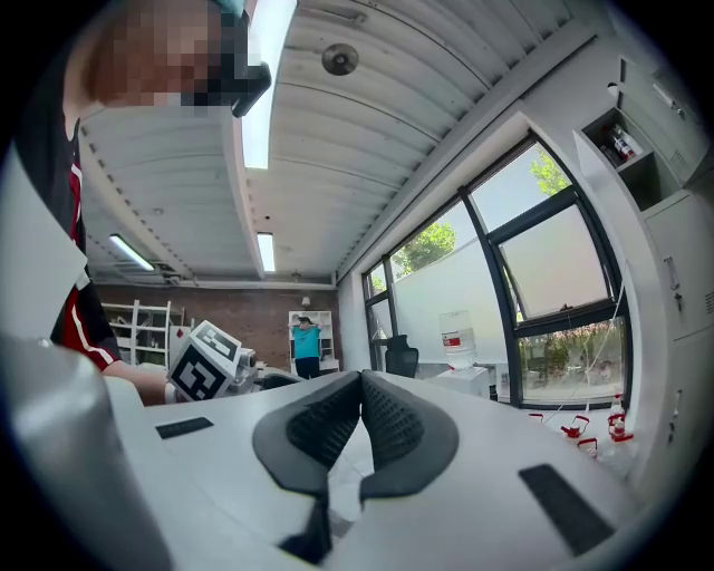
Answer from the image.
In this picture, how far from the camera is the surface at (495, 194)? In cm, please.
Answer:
138.9
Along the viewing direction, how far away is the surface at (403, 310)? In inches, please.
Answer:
114.7
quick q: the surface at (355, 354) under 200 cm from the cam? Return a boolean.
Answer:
false
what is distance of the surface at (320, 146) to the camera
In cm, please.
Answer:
148.1
